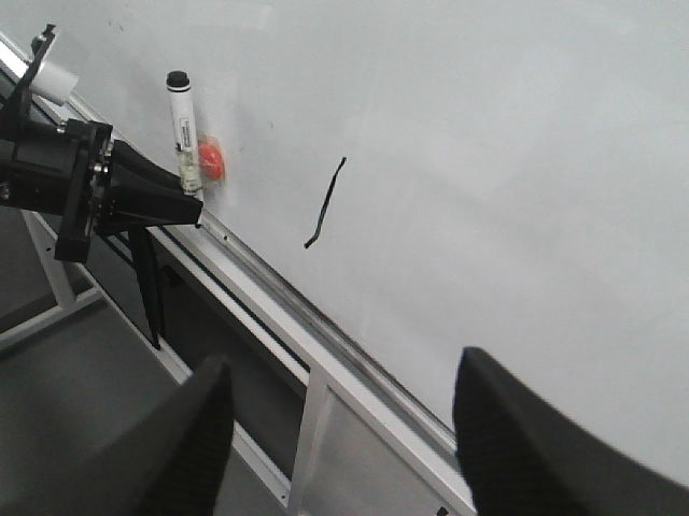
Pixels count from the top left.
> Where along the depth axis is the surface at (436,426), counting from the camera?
35 cm
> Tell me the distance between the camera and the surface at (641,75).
17 cm
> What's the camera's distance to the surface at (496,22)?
20 cm
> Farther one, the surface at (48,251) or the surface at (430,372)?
the surface at (48,251)
